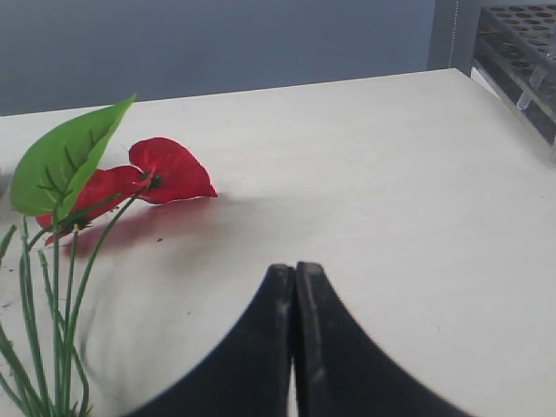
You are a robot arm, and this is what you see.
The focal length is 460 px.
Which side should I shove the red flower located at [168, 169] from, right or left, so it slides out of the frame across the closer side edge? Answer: right
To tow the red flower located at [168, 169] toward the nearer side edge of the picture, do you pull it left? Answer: yes
